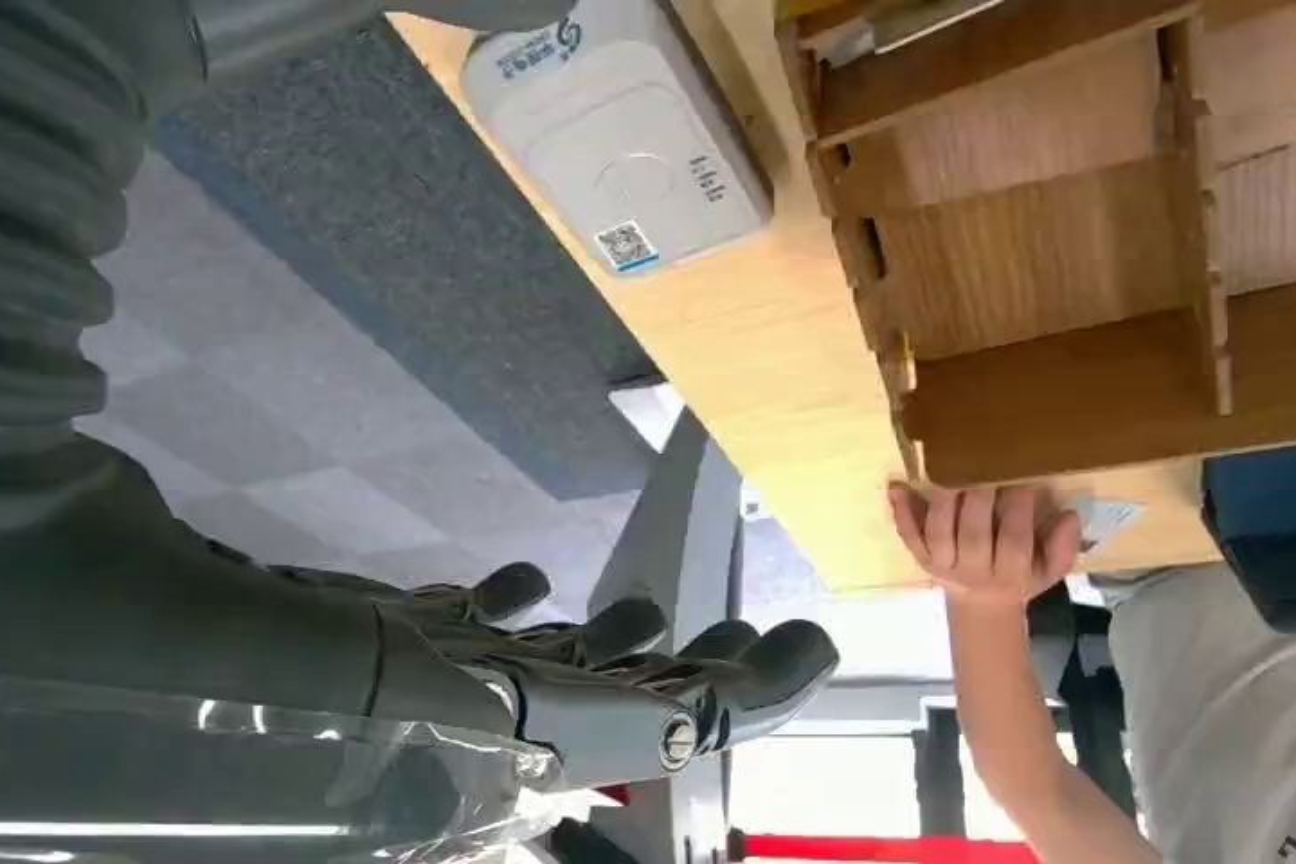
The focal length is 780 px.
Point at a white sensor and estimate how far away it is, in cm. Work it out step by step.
Position in the image: (623, 126)
Opposite edges: (526, 176), (713, 92)
Span in the image = sqrt((713 - 526)^2 + (176 - 92)^2) = 205 px
Physical span ≈ 8.5 cm
Distance = focal length * physical span / span in the image = 780 * 8.5 / 205 = 32.3 cm
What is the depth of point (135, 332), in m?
1.824
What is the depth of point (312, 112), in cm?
125.1
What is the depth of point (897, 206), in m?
0.284
